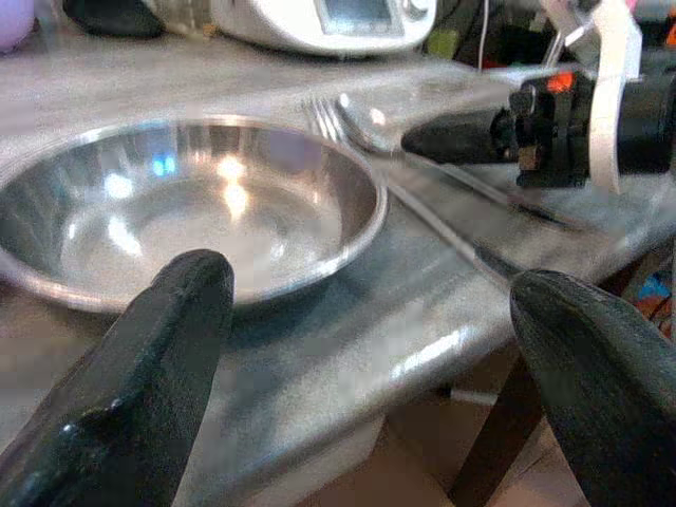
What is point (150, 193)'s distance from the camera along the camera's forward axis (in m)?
0.206

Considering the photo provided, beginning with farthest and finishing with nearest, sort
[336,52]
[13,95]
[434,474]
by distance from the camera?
[434,474]
[336,52]
[13,95]

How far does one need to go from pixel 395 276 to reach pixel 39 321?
0.136m

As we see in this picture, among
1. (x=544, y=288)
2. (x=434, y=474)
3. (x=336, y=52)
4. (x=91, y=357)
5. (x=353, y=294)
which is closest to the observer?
(x=91, y=357)

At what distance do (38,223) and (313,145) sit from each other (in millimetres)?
130

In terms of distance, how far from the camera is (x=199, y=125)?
22.8 centimetres

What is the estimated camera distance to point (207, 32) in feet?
1.922

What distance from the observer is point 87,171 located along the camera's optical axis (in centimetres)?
19.1

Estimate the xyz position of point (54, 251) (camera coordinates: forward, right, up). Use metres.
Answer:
(0.161, -0.110, 0.000)

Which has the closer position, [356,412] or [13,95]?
[356,412]

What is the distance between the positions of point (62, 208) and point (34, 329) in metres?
0.054

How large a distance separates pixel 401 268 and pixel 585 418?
0.406 ft

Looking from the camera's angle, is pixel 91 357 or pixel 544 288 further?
pixel 544 288

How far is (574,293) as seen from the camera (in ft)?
0.272

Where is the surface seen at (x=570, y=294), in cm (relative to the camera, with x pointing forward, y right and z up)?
(8.3, 4.4, -0.8)

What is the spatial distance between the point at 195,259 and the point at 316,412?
0.068m

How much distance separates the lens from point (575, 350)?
0.076 metres

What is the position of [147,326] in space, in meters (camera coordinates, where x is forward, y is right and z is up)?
(0.066, -0.030, -0.012)

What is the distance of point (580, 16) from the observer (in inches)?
9.31

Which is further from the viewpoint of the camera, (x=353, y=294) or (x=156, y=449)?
(x=353, y=294)

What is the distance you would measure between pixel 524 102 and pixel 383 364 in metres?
0.155

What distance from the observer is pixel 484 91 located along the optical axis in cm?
47.4

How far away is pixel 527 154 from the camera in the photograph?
9.04 inches
